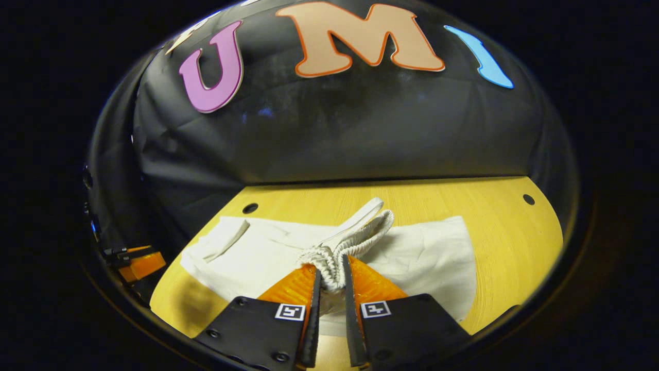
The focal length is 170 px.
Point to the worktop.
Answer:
(509, 242)

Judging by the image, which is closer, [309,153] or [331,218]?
[331,218]

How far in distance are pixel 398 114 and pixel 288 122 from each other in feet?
0.94

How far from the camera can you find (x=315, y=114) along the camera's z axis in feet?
1.25

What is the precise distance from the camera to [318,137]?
1.398 ft

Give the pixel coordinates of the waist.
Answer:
(344, 242)

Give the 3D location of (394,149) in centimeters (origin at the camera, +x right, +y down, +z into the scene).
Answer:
(17.1, -11.9, 40.1)

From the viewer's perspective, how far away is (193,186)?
569mm

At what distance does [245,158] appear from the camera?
527mm

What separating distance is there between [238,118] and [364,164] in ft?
1.38

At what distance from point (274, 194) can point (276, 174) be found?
76mm

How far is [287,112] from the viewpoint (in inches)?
15.23

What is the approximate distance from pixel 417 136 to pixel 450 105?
14.4cm

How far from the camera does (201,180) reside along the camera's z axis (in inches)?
22.61

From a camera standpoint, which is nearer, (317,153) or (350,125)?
(350,125)

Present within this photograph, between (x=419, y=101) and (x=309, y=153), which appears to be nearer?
(x=419, y=101)

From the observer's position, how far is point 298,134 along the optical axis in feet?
1.41

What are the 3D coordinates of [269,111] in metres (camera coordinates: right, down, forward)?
(-0.169, -0.247, 0.389)

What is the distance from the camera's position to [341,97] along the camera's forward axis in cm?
34.1
